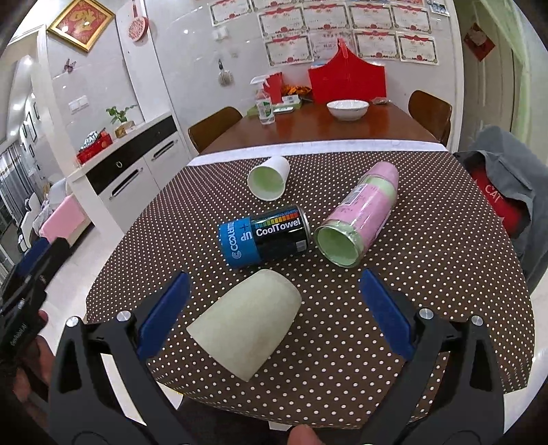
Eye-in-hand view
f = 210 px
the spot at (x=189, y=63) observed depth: 114.8 centimeters
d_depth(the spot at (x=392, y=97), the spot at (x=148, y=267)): 70.5 centimeters
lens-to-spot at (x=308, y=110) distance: 93.9 centimeters
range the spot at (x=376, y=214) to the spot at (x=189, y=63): 157.9 centimeters
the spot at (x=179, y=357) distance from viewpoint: 19.7 centimeters
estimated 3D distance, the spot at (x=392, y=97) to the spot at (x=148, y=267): 145.9 centimeters
